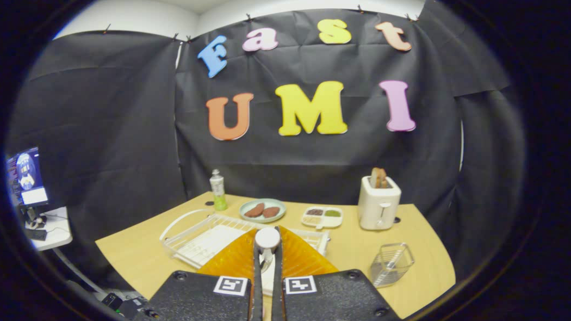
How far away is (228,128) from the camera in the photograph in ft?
3.10

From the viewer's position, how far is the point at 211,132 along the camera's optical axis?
0.96 meters

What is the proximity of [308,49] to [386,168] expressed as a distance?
2.778ft

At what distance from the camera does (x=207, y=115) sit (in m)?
0.97

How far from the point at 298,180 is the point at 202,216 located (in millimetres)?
506

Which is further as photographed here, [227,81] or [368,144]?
[227,81]

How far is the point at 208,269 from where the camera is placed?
0.230 feet

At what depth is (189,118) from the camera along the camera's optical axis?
0.98 m

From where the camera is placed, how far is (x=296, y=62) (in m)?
0.82

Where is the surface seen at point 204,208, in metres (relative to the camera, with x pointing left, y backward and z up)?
(0.376, -0.729, -0.261)

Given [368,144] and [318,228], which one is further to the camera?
[368,144]

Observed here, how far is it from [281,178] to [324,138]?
0.32 m

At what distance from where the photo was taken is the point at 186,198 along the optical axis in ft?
3.48

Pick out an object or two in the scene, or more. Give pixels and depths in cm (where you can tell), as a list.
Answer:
- spoon (267,237)
- small wire basket (391,264)
- white wire dish rack (187,235)
- monitor (28,178)
- green soap bottle (218,191): 70.2 cm
- white divided tray (322,216): 64.1 cm

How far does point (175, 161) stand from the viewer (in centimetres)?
98.5

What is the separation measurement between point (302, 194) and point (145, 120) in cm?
103.3

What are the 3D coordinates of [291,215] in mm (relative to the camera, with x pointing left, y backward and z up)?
(-27, -702, -261)

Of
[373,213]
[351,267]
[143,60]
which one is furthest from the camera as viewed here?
[143,60]
